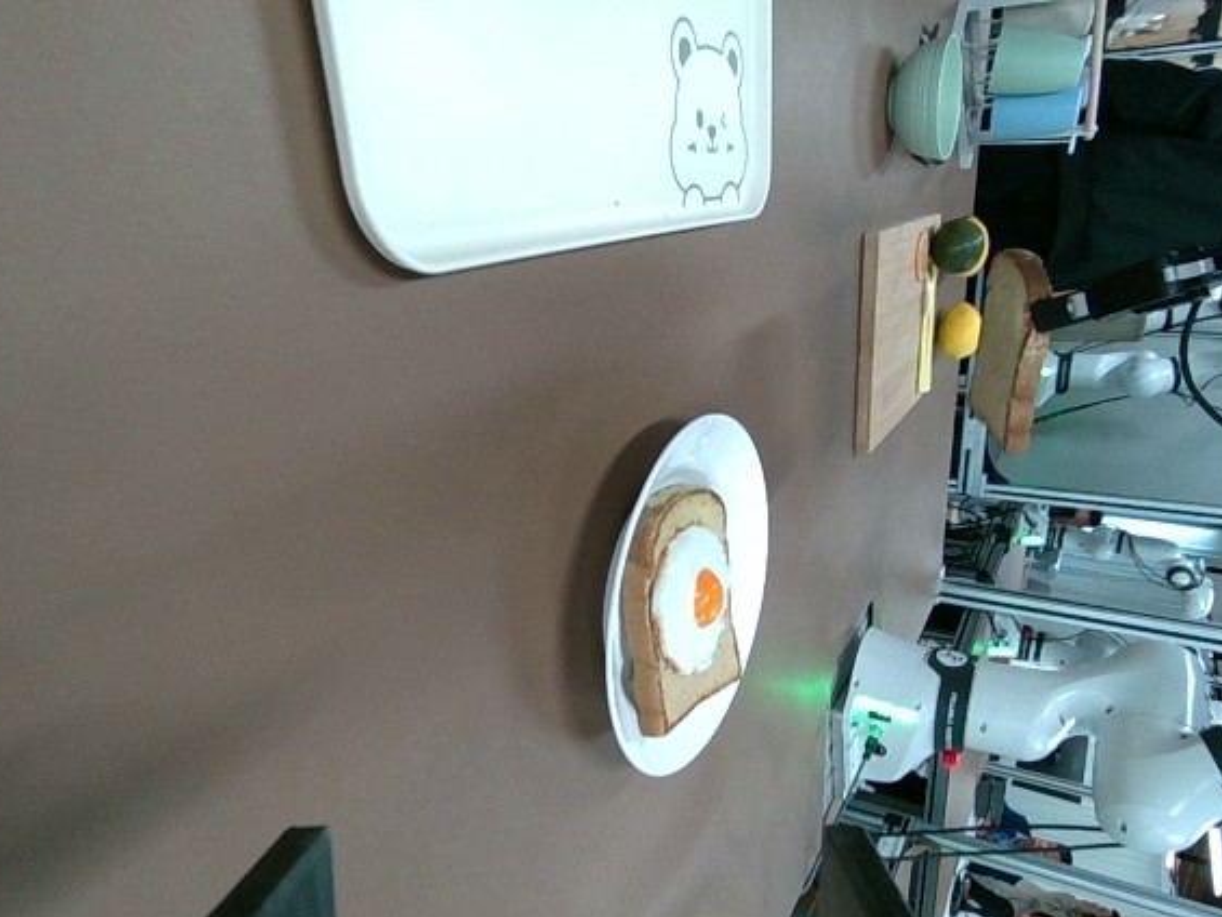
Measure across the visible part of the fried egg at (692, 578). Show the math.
True span ~ 8.8 cm
Edge pixels: (678, 670), (701, 527)
Apparent span = sqrt((701 - 678)**2 + (670 - 527)**2) = 145 px
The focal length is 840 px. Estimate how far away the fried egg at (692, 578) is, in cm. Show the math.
Distance from the camera = focal length * true span / apparent span = 840 * 8.8 / 145 = 51.0 cm
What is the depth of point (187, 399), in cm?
24.3
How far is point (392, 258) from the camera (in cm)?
29.6
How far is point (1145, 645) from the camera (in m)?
0.921
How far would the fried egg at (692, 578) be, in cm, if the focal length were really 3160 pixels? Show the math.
Distance from the camera = focal length * true span / apparent span = 3160 * 8.8 / 145 = 191.8 cm
